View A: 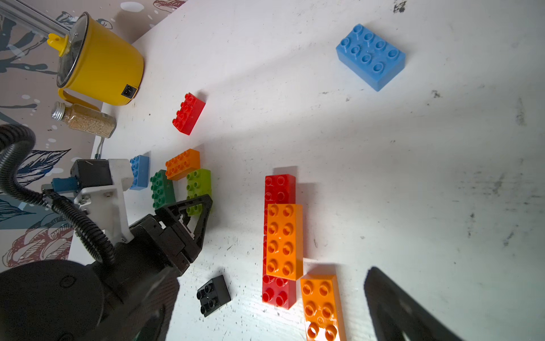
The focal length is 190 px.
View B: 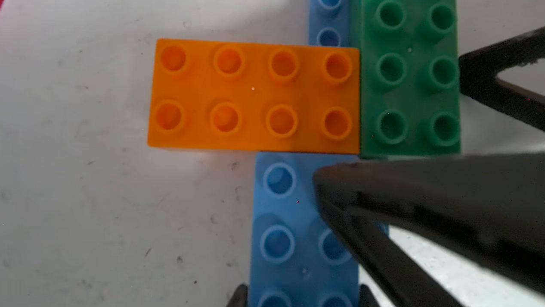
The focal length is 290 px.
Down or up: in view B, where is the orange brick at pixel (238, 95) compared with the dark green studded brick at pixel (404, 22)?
down
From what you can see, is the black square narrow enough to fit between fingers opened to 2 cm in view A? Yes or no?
no
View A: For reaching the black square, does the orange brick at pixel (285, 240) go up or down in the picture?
down
